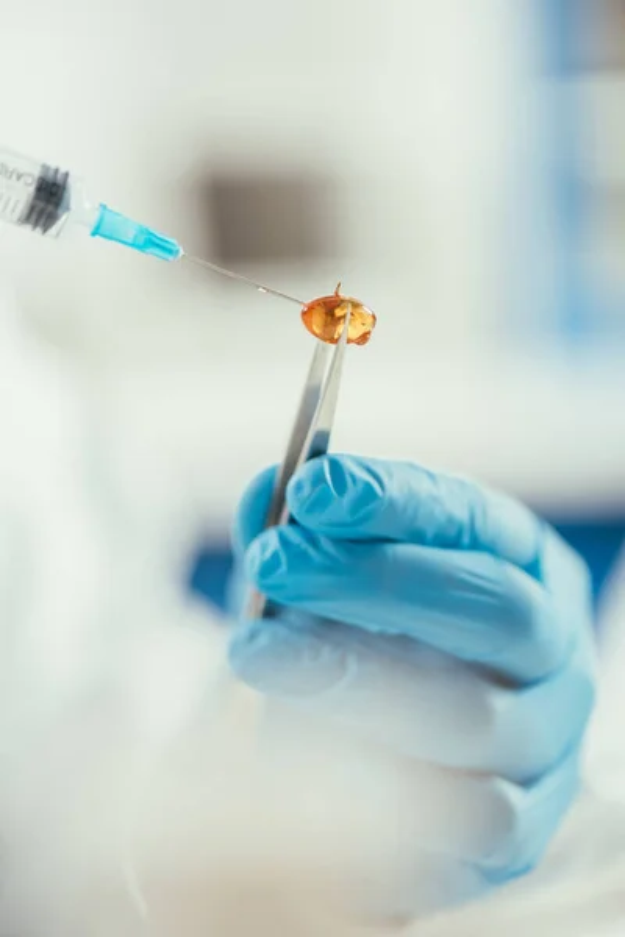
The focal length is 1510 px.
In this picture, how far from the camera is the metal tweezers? 13.8 inches
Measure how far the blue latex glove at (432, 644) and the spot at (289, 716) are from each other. 1.7 inches
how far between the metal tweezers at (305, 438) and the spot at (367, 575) 1.4 inches
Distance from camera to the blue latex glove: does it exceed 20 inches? No
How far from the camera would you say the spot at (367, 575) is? 14.1 inches
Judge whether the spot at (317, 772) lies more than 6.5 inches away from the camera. Yes
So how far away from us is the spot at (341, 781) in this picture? 15.2 inches
